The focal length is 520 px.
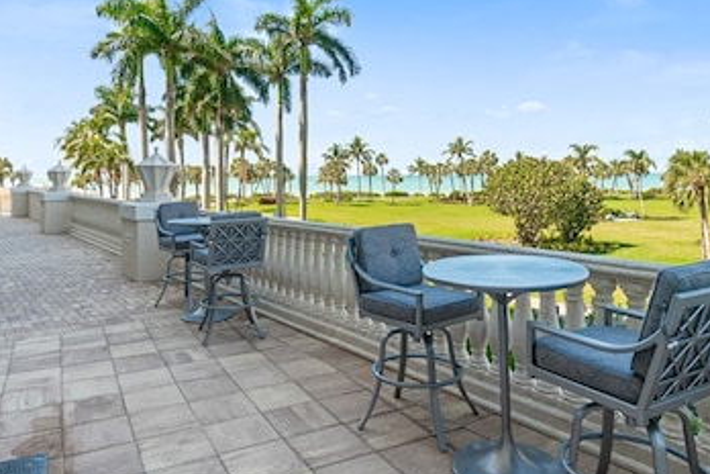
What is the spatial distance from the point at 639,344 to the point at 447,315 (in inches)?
46.3

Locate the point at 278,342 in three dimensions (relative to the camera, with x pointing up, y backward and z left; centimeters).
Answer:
(-85, -451, 68)

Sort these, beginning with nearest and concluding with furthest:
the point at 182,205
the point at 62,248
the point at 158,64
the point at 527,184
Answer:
the point at 182,205
the point at 62,248
the point at 158,64
the point at 527,184

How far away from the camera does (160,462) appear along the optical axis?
2.69 meters

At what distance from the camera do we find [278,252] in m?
5.11

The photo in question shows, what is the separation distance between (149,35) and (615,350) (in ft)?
70.9

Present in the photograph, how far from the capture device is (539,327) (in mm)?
2205

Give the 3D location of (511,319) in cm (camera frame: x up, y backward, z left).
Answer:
(-44, -313, -87)

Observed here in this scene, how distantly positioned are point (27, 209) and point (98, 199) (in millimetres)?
8516

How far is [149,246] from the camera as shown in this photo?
7.16m

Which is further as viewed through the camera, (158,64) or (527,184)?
(527,184)

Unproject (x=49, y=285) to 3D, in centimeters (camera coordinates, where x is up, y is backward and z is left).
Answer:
(-61, -691, 417)

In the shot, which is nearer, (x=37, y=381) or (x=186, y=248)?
(x=37, y=381)

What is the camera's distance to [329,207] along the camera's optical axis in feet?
198

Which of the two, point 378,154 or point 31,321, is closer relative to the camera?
point 31,321

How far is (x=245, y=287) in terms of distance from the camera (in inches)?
185

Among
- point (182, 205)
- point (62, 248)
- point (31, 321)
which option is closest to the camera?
point (31, 321)

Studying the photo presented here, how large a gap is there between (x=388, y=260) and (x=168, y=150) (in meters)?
22.2

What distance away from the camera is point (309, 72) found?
22268 mm

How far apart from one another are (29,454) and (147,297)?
3.56 m

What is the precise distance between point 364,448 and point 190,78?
23.3 m

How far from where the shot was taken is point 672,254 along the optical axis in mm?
36765

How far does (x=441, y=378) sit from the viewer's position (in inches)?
142
